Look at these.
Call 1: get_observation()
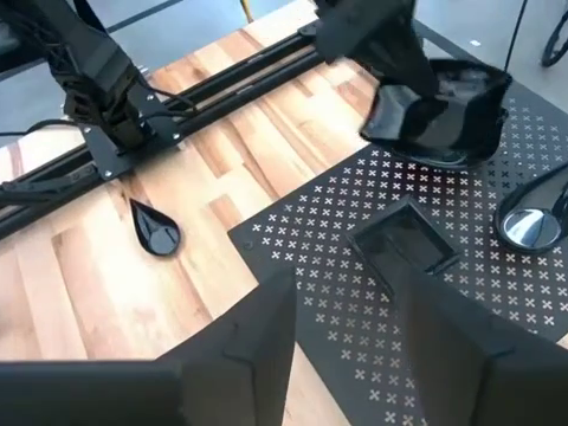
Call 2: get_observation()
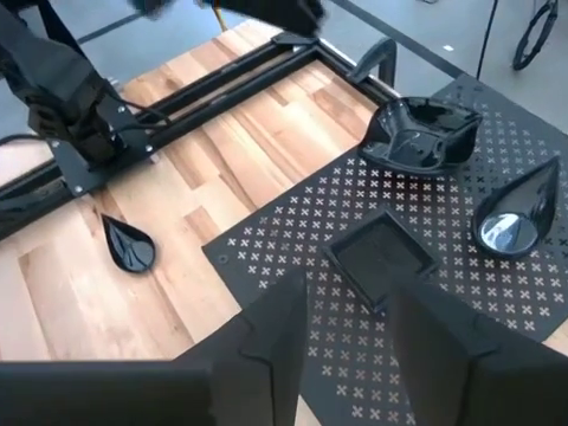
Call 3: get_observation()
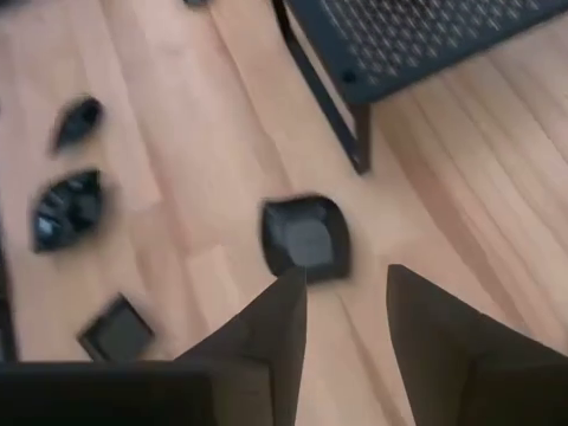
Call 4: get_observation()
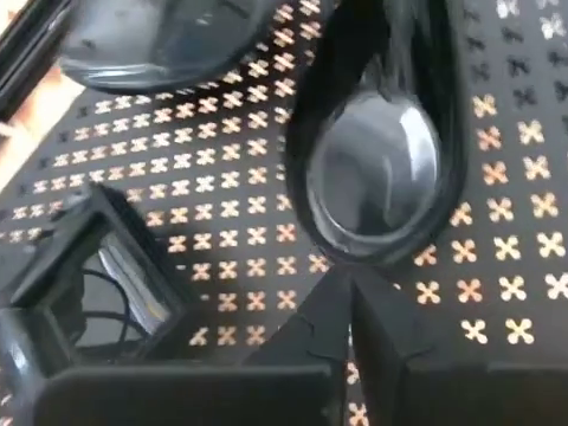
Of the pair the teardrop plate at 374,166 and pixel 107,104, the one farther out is pixel 107,104.
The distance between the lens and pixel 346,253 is 11 cm.
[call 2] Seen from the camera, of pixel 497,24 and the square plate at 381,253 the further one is pixel 497,24.
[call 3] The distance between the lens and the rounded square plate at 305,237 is 37 cm.
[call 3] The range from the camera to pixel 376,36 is 28 cm.
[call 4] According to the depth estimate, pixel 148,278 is 13 cm from the camera.
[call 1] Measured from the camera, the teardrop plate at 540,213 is 27 cm away.
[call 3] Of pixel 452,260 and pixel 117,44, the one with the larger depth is pixel 117,44.
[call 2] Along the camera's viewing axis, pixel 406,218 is 31 cm out.
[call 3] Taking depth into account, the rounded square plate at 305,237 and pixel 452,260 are 14 cm apart.
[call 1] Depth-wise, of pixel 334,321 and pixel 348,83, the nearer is pixel 334,321.
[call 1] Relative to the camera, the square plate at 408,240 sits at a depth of 28 cm.
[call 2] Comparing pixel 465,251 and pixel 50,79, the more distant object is pixel 50,79.
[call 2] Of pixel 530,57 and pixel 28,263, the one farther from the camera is pixel 530,57.
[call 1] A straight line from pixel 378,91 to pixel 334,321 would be 19 cm long.
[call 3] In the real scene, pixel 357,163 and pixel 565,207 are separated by 20 cm, point to point.
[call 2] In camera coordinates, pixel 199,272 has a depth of 47 cm.
